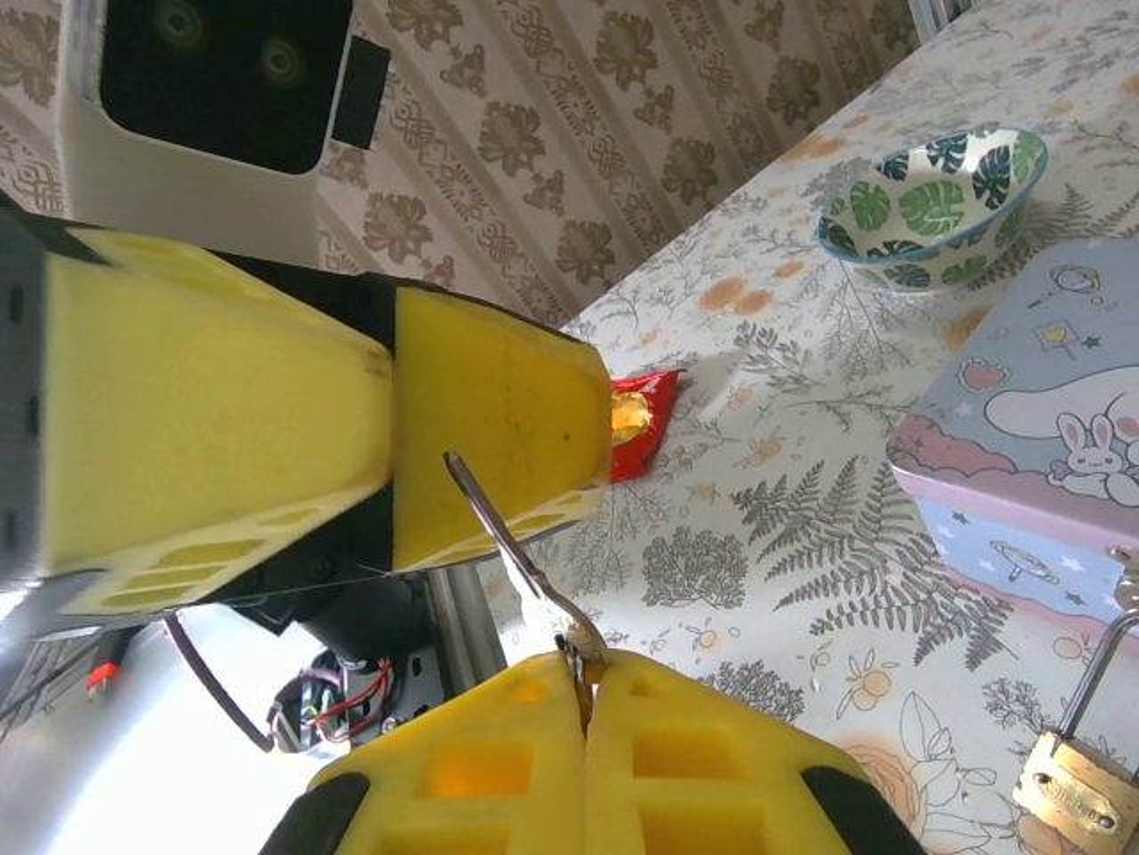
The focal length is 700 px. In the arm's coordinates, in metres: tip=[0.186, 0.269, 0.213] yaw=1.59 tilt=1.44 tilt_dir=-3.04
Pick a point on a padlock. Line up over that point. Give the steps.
Padlock: pixel (1074, 784)
Where the gripper would land: (583, 692)
Offset right in the image: about 0.061 m
Offset up in the image: about 0.050 m (as if seen from straight overhead; perspective puts the point's pixel below the landing spot)
Image right, in the arm's axes = (cos(yaw), sin(yaw)) = (cos(1.59), sin(1.59)) = (-0.019, 1.000)
Image up, in the arm's axes = (-sin(yaw), cos(yaw)) = (-1.000, -0.019)
Move = offset right * image right + offset up * image up = 0.061 * (-0.019, 1.000) + 0.050 * (-1.000, -0.019) = (-0.051, 0.060) m
Goal = tip + move = (0.186, 0.269) + (-0.051, 0.060) = (0.135, 0.329) m
Distance to move = sqrt((-0.051)^2 + 0.060^2) = 0.079 m
Lined up before the move (within 0.02 m)? 0.079 >= 0.02, so no
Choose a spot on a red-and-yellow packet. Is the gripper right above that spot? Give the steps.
Red-and-yellow packet: pixel (638, 407)
Where the gripper would land: (583, 692)
Offset right in the image: about -0.051 m (as if seen from straight overhead; perspective puts the point's pixel right of the landing spot)
Offset up in the image: about 0.344 m
Image right, in the arm's axes = (cos(yaw), sin(yaw)) = (cos(1.59), sin(1.59)) = (-0.019, 1.000)
Image up, in the arm's axes = (-sin(yaw), cos(yaw)) = (-1.000, -0.019)
Move = offset right * image right + offset up * image up = -0.051 * (-0.019, 1.000) + 0.344 * (-1.000, -0.019) = (-0.343, -0.058) m
Goal = tip + move = (0.186, 0.269) + (-0.343, -0.058) = (-0.157, 0.211) m
Distance to move = sqrt((-0.343)^2 + (-0.058)^2) = 0.348 m
Lined up (within 0.02 m)? 0.348 >= 0.02, so no
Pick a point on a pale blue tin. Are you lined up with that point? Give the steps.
Pale blue tin: pixel (1050, 446)
Where the gripper would land: (583, 692)
Offset right in the image: about 0.105 m
Offset up in the image: about 0.120 m
Image right, in the arm's axes = (cos(yaw), sin(yaw)) = (cos(1.59), sin(1.59)) = (-0.019, 1.000)
Image up, in the arm's axes = (-sin(yaw), cos(yaw)) = (-1.000, -0.019)
Move = offset right * image right + offset up * image up = 0.105 * (-0.019, 1.000) + 0.120 * (-1.000, -0.019) = (-0.122, 0.103) m
Goal = tip + move = (0.186, 0.269) + (-0.122, 0.103) = (0.064, 0.372) m
Distance to move = sqrt((-0.122)^2 + 0.103^2) = 0.160 m
Lined up (within 0.02 m)? 0.160 >= 0.02, so no
